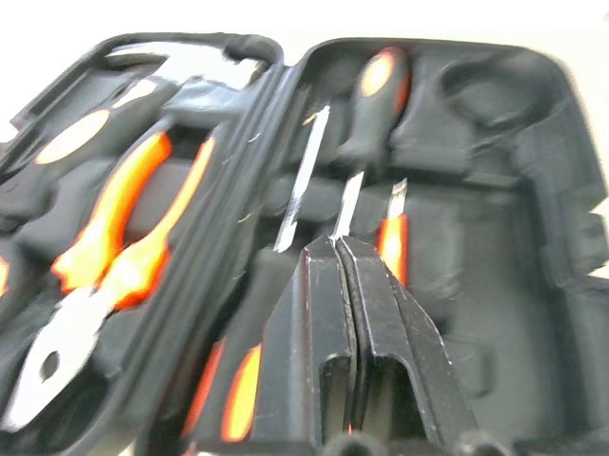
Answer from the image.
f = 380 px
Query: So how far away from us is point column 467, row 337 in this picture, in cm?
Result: It's about 14.0 cm away.
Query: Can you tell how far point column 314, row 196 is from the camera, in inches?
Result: Somewhere near 6.4 in.
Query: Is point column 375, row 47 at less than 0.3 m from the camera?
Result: yes
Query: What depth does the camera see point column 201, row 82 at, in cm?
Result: Its depth is about 22.4 cm.
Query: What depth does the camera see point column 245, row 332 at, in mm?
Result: 130 mm or so.
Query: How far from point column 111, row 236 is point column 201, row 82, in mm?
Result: roughly 112 mm
